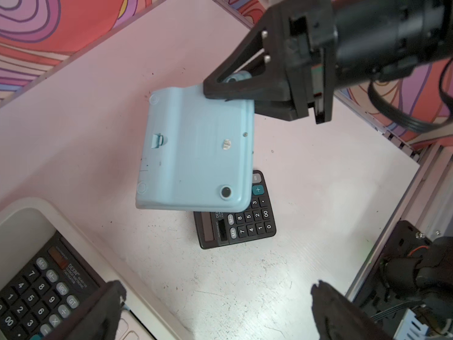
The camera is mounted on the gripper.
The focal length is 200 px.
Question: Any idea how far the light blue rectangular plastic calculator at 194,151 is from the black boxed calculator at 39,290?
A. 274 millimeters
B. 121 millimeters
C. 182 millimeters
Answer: A

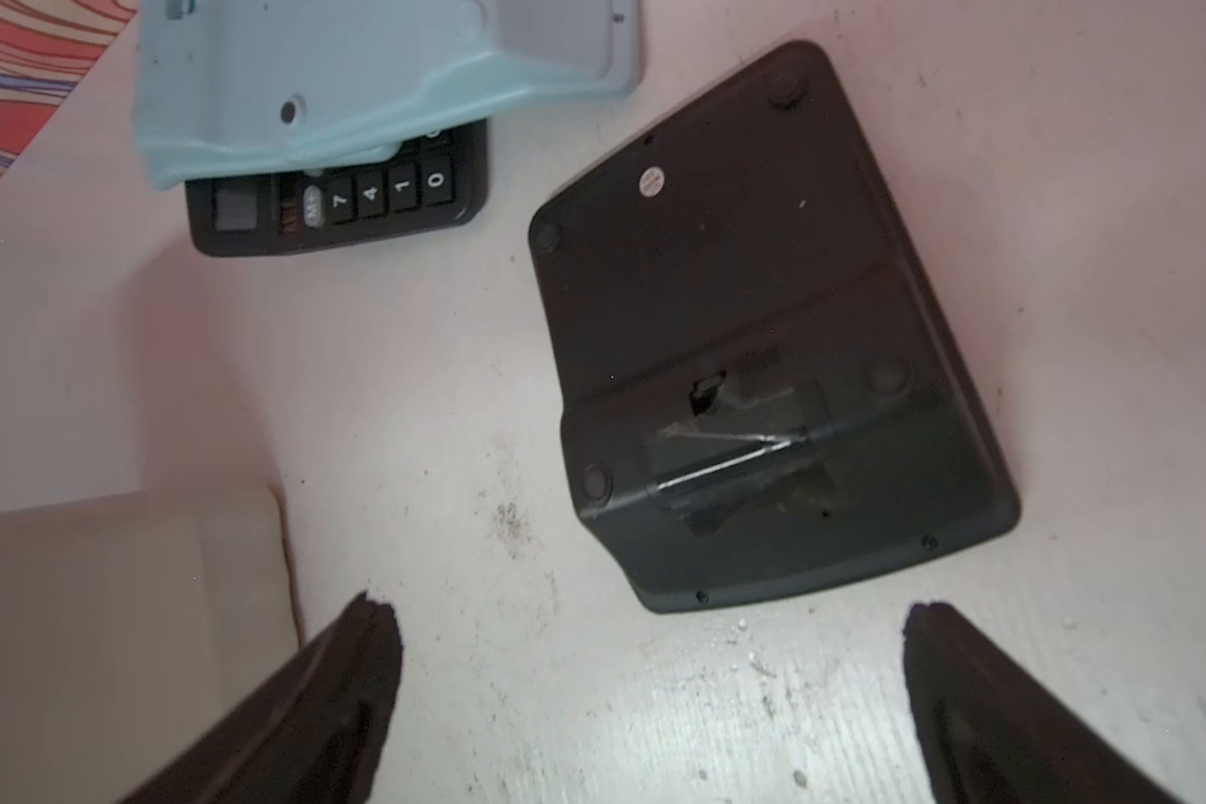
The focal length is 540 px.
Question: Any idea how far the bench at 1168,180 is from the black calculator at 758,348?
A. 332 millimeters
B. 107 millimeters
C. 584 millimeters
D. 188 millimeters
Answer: B

